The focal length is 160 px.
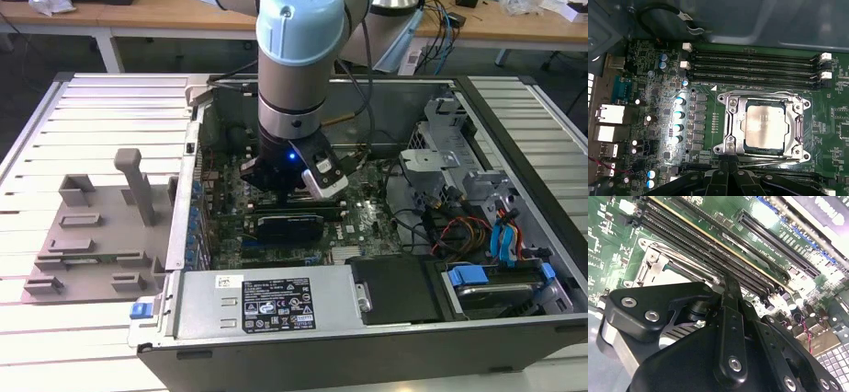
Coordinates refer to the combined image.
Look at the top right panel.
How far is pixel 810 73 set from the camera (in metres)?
0.18

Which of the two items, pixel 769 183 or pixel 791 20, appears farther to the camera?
pixel 791 20

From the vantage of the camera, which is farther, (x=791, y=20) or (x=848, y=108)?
(x=848, y=108)

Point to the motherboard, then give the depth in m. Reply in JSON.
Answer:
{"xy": [661, 106], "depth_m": 0.179}

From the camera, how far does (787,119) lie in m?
0.17

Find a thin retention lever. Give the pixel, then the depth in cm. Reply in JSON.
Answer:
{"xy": [773, 162], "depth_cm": 16.7}

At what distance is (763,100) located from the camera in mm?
174

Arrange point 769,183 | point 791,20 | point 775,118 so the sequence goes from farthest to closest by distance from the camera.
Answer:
point 775,118 → point 791,20 → point 769,183

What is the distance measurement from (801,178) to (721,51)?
0.16 metres

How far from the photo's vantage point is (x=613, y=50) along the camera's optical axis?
165 mm

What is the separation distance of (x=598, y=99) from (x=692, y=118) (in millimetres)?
91

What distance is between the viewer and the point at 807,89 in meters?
0.18

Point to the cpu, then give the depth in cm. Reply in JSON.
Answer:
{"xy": [765, 124], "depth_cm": 16.8}

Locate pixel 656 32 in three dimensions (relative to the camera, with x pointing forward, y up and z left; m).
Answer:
(0.172, 0.073, 0.066)

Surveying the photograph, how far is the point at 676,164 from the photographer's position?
0.17 meters

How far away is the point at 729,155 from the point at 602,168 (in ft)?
0.41

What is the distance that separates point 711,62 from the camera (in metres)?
0.18

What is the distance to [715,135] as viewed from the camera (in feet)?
0.57

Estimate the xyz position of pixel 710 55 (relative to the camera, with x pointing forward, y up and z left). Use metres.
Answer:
(0.182, 0.050, 0.009)

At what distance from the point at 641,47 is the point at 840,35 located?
21.3cm
